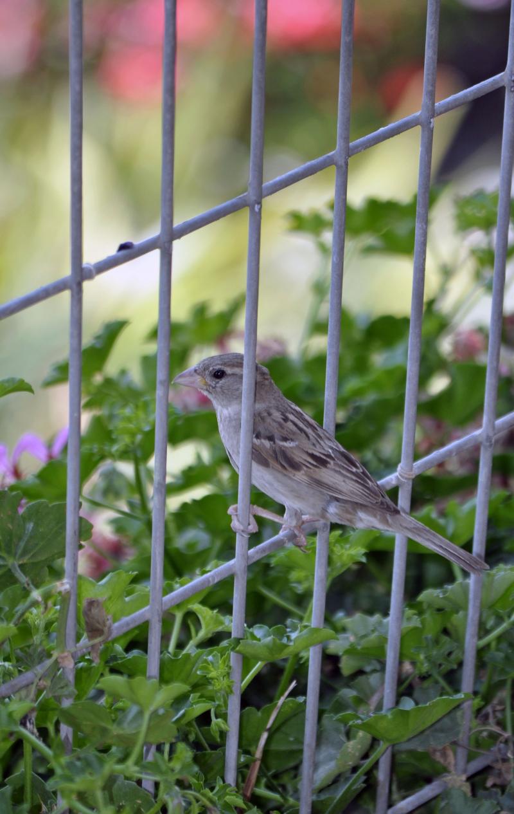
### For my lab report, what is the width of the bird, in cm? Number only.
5.3

### How long is it, the thin twig, in cm? Number only.
4.9

### Report the longest visible dimension of the bird. Report lengths in cm. Number only.
14.8

### Work out how far the green leaf seen at x=407, y=719 is from the camera's viewpoint. Report lengths in cm. Number only.
58.0

